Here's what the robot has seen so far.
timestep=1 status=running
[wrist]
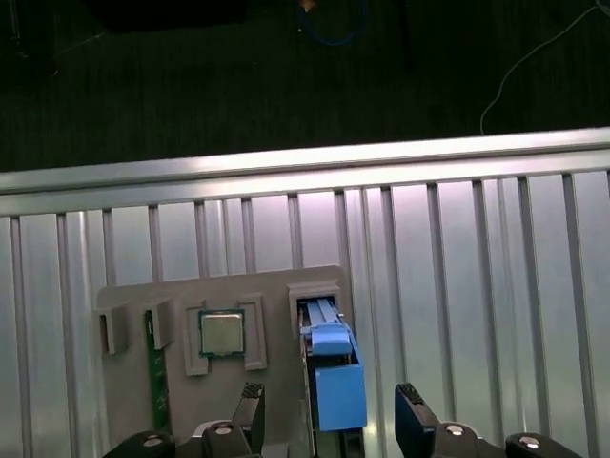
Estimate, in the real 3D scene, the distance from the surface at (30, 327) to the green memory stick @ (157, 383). 0.125 m
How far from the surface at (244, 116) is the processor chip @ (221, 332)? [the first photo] 0.968 m
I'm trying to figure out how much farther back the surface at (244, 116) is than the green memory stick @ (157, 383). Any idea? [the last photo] 0.862 m
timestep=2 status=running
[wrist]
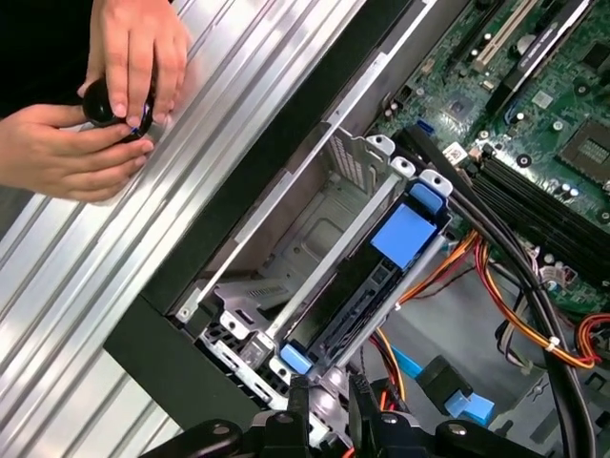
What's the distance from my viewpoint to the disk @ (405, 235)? 0.187 m
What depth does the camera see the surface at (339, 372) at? 0.280 m
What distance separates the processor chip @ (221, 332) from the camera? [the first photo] 0.294 m
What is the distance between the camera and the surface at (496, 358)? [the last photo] 0.319 m
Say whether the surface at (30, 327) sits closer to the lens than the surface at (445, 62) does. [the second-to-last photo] yes
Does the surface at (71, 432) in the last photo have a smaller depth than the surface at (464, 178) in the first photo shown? no
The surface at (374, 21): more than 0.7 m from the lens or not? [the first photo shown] yes
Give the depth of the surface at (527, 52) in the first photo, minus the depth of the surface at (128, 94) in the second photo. 0.834 m
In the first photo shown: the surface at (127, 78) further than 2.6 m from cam no
